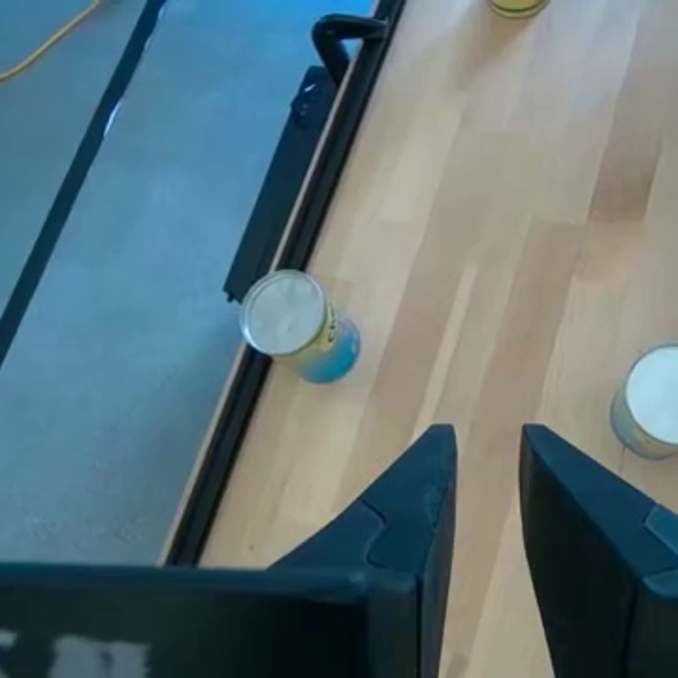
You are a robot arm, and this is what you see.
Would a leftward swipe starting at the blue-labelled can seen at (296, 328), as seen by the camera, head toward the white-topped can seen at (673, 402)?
No
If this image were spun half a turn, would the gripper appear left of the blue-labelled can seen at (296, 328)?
Yes
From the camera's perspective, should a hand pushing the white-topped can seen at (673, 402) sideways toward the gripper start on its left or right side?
Right
